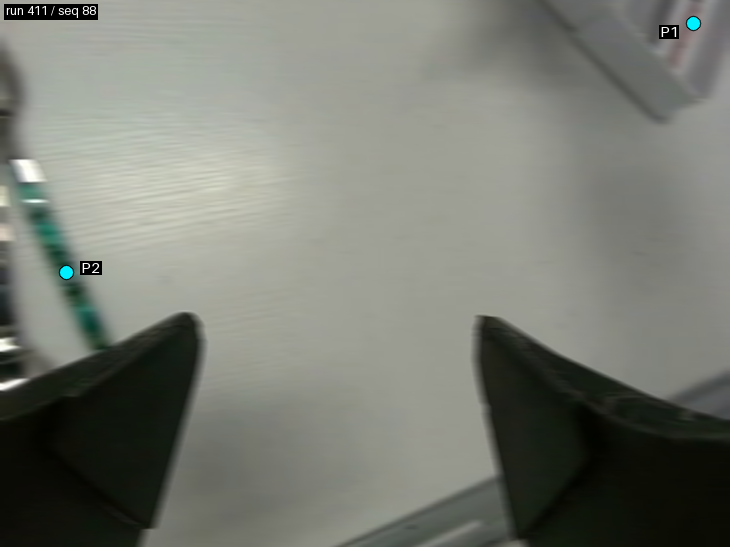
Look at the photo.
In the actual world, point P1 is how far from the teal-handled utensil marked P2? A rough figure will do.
24in.
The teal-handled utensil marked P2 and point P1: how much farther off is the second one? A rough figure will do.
9in.
